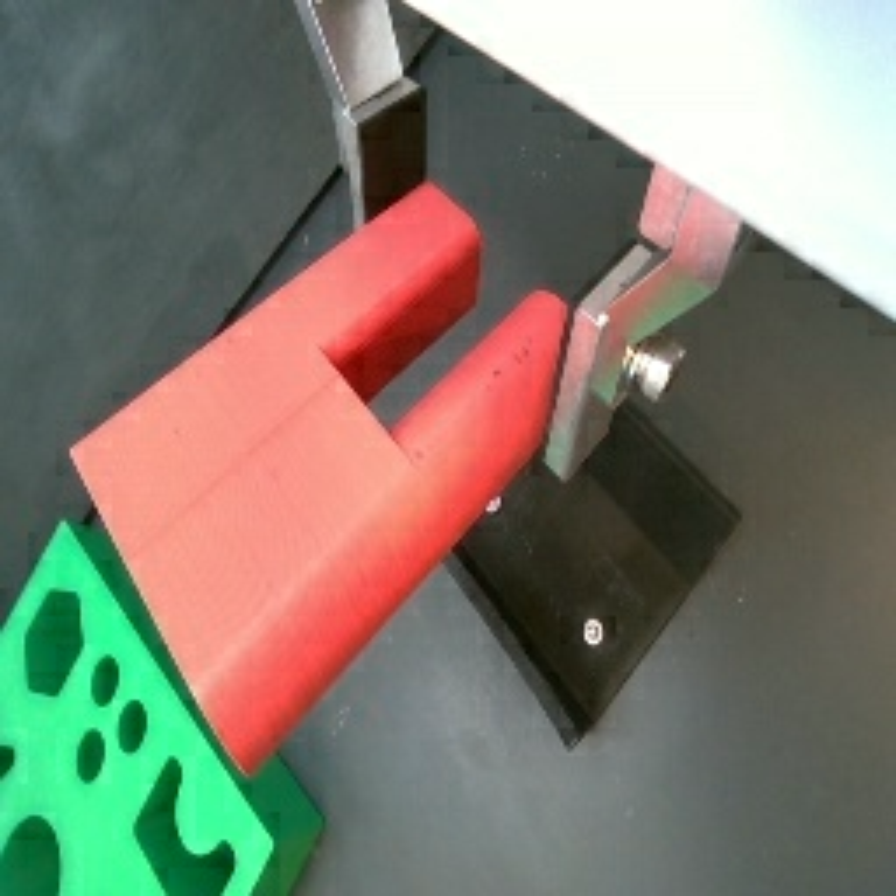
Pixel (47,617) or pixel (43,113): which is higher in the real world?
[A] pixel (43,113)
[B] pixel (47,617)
A
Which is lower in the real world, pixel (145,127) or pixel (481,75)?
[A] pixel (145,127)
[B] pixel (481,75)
B
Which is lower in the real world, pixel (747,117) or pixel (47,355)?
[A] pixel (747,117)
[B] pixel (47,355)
B
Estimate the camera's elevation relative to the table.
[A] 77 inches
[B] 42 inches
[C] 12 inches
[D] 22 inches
C
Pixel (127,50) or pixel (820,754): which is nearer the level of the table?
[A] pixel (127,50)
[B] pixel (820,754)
B
